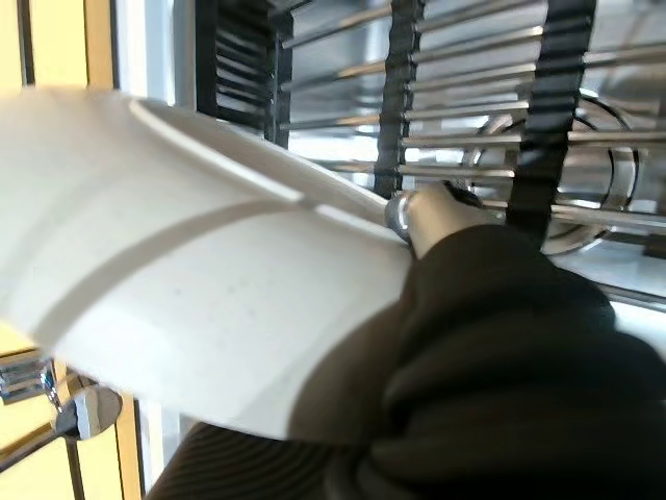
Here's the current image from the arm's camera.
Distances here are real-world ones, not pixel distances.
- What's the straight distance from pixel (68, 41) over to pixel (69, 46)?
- 0.4cm
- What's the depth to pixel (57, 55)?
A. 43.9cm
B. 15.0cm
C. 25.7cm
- C. 25.7cm
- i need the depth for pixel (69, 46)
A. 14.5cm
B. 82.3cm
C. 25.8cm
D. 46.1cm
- C. 25.8cm
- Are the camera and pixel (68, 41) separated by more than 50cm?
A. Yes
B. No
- B. No
